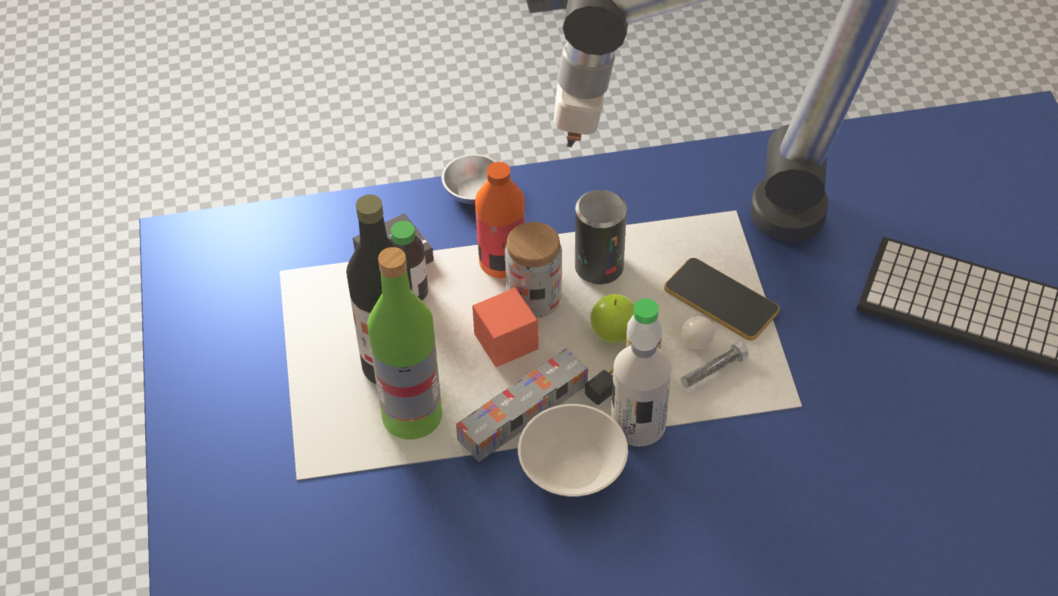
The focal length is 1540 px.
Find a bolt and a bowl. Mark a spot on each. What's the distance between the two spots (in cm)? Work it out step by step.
Bolt: at (716, 364), depth ≈ 194.1 cm
Bowl: at (573, 450), depth ≈ 188.0 cm
Difference across the image ≈ 20.9 cm
Depth difference = 194.1 - 188.0 = 6.1 cm
Straight-line distance = √(difference across the image² + depth difference²) = √(20.9² + 6.1²) = 21.8 cm
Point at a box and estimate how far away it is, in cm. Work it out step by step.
Location: (521, 404)
Edge pixels: (463, 445), (581, 362)
Apparent size = √((581 - 463)² + (445 - 362)²) = 144 px
Physical size ≈ 18.3 cm
Depth = focal length × physical size / apparent size = 1540 × 18.3 / 144 = 195.7 cm
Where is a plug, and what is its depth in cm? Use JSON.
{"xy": [600, 386], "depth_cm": 191.2}
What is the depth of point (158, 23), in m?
3.442
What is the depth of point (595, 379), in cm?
191.9
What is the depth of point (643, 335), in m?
1.783
